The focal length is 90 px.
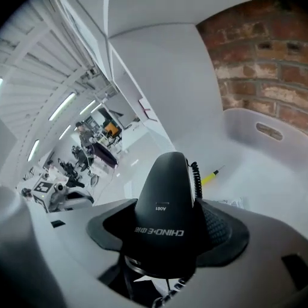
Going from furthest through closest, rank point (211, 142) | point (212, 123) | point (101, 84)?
point (101, 84) > point (211, 142) > point (212, 123)

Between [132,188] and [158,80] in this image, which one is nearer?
[158,80]

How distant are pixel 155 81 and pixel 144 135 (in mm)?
960

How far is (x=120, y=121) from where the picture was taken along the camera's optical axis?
198.8 centimetres

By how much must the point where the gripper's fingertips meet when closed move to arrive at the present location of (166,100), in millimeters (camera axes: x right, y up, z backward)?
(17, 168, -70)

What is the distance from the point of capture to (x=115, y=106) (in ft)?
6.542

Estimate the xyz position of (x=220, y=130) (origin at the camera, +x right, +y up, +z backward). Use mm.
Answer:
(210, 77, -237)

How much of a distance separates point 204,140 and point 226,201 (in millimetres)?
231

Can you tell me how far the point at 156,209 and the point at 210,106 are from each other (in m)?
0.288

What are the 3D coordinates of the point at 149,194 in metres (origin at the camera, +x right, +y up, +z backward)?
(-0.006, -0.045, -0.097)

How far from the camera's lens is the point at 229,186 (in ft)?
0.843

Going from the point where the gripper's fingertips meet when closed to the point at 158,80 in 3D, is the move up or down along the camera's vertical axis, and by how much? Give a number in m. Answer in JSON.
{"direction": "up", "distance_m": 0.200}

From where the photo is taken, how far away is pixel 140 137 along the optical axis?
111.6cm

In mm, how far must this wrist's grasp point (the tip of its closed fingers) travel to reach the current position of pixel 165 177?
27

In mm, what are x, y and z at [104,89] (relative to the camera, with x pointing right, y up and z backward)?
(-1490, 1849, -2222)

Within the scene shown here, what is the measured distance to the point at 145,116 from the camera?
1.419 ft

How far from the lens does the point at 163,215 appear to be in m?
0.077

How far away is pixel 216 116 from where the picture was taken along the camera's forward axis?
0.768ft

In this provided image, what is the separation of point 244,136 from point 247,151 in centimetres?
8.0

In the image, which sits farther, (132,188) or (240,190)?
(132,188)

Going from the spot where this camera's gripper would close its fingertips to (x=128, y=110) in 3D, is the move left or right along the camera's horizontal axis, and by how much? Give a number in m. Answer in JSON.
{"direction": "left", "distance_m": 0.662}

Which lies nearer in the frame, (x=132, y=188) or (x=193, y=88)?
(x=193, y=88)

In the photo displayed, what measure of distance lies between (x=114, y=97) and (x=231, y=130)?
96.64 inches

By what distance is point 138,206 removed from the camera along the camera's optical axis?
9.4 cm

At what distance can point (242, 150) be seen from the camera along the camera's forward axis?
0.830ft

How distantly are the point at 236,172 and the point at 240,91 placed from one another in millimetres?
297

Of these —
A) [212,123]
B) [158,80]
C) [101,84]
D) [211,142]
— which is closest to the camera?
[158,80]
